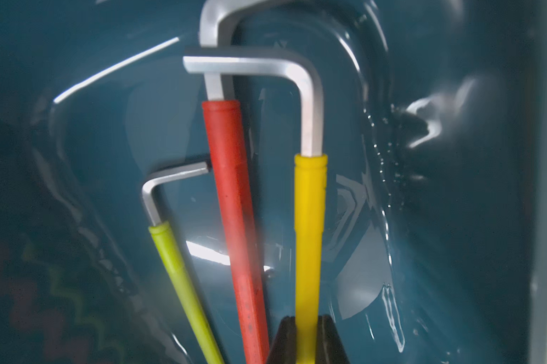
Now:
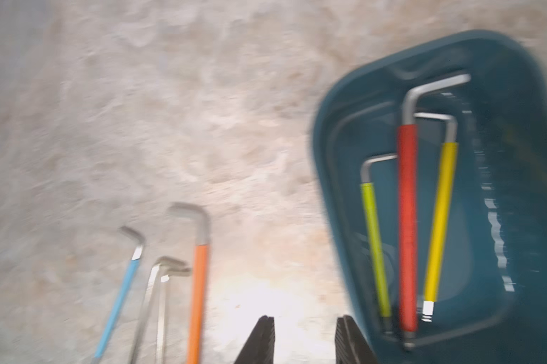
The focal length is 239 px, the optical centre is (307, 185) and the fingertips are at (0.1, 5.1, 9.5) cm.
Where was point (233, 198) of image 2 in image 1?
out of view
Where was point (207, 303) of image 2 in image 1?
out of view
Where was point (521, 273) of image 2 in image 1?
[428, 336]
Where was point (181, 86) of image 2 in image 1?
out of view
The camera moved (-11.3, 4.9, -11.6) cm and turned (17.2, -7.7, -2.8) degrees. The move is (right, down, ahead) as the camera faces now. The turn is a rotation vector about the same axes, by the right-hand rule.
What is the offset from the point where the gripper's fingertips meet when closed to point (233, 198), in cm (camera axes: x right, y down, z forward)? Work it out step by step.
Match in image 1: out of view, so can't triangulate
Depth by eye ≈ 23.9 cm
Right of the camera = (x - centre x) * depth / focal length = (233 - 307) * 23.9 / 239 = -7.4 cm
Down from the camera = (y - centre y) * depth / focal length = (198 - 185) * 23.9 / 239 = 1.3 cm
From the fingertips = (right, down, depth) - fingertips = (-7.4, 1.3, 23.9) - (0.1, 5.1, 9.5) = (-7.5, -3.8, 14.4) cm
Would closing now pinch that exact spot? no
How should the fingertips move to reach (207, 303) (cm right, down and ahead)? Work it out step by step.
Match in image 1: out of view, so can't triangulate
Depth by eye ≈ 24.5 cm
Right of the camera ≈ -10.2 cm
Down from the camera ≈ 11.3 cm
From the fingertips = (right, down, depth) - fingertips = (-10.2, 11.3, 24.5) - (0.1, 5.1, 9.5) = (-10.3, 6.2, 15.0) cm
Would closing now pinch that exact spot? no
